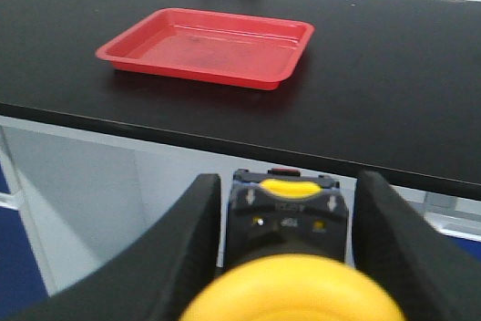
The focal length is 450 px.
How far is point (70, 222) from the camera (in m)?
0.99
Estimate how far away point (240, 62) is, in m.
0.80
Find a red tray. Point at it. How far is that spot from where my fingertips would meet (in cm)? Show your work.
Where the fingertips would meet: at (287, 207), depth: about 12.0 cm
Red tray: at (236, 49), depth: about 84.8 cm
Ahead = object depth - fingertip depth = 84.8 - 12.0 = 72.8 cm
Right of the fingertips: about -9.5 cm
Down from the fingertips: about -11.5 cm
Total distance = sqrt(ahead^2 + right^2 + down^2) = sqrt(72.8^2 + (-9.5)^2 + (-11.5)^2) = 74.3 cm
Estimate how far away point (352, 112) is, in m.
0.67
